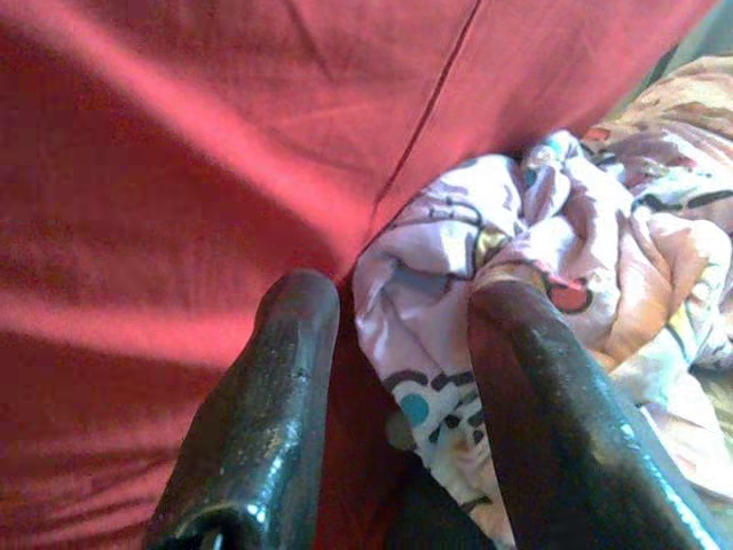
[request] Now determine: the surface at 560,222 or the surface at 20,402, which is farther from the camera? Reply in plain English.
[reply] I'd go with the surface at 560,222.
[request] Please verify whether the lens is less than 200 mm from the surface at 401,195. (yes/no)
[reply] No
[request] From where the camera stands, is the surface at 385,97 or the surface at 414,240 closer? Reply in plain English.
[reply] The closer one is the surface at 385,97.
[request] Can you tell how far the surface at 93,408 is from the camera? Reply in plain English.
[reply] It's about 196 mm away.
[request] what depth is the surface at 266,348 at
Reply in plain English.
[reply] I'd estimate 68 mm.
[request] How far would I have to move to get from the surface at 414,240 to the surface at 401,195 in a straight line? Reply in plain English.
[reply] 41 mm
